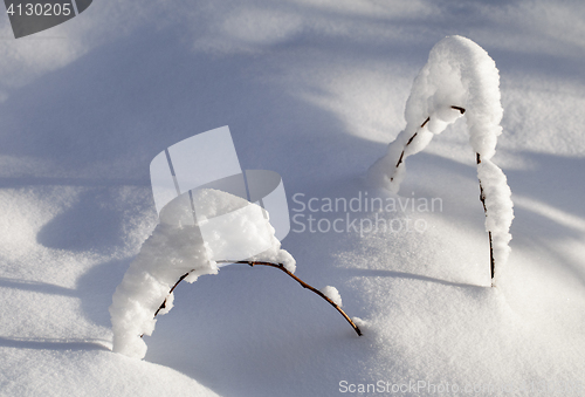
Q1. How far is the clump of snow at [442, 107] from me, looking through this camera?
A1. approximately 25.2 inches

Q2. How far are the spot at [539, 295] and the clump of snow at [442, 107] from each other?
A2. approximately 9.6 inches

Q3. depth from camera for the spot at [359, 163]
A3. approximately 34.3 inches

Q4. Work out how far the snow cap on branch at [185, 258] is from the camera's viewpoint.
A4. approximately 19.9 inches

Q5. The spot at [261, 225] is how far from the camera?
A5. approximately 20.2 inches

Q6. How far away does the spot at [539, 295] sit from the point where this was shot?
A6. approximately 25.5 inches

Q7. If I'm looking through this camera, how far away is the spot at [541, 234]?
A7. approximately 29.8 inches

